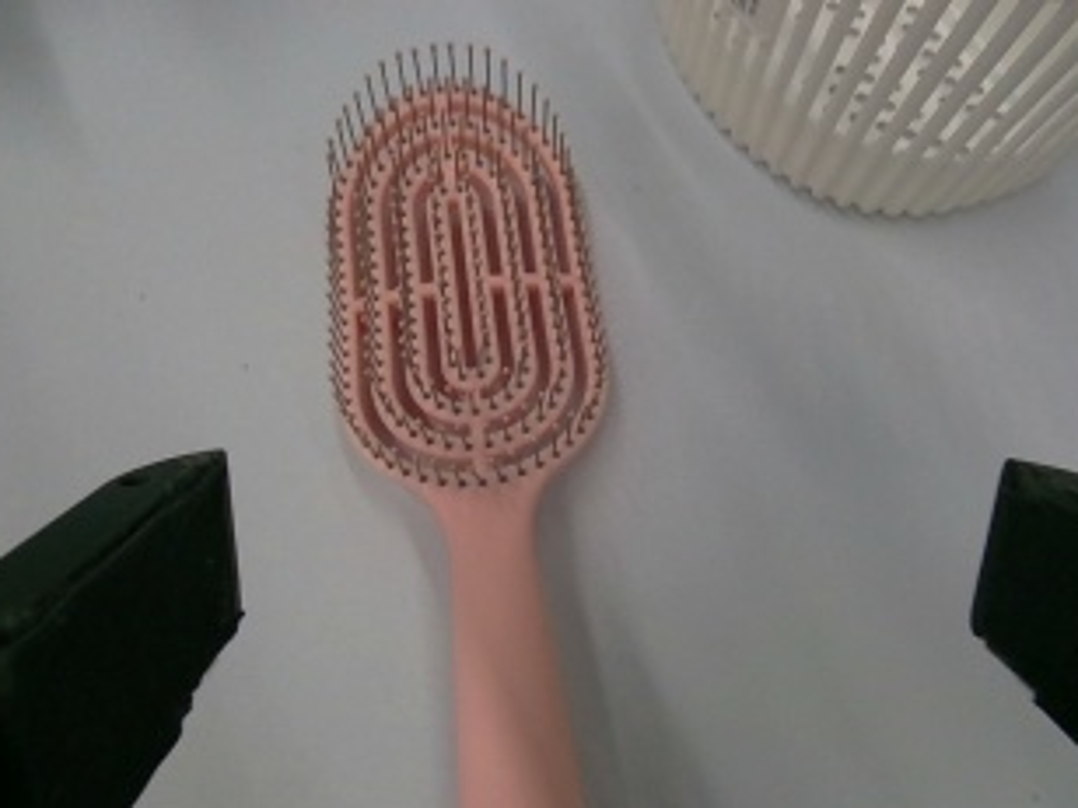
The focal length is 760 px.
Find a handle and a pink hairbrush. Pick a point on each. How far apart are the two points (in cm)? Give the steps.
Handle: pixel (519, 795), depth ~ 15.3 cm
Pink hairbrush: pixel (470, 344), depth ~ 20.2 cm
Offset across the image ~ 9.7 cm
Depth offset = 20.2 - 15.3 = 4.9 cm
Distance = sqrt(offset across the image**2 + depth offset**2) = sqrt(9.7**2 + 4.9**2) = 10.9 cm
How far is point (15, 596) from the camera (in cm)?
5.9
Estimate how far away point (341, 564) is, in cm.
19.4
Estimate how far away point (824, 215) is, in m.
0.228
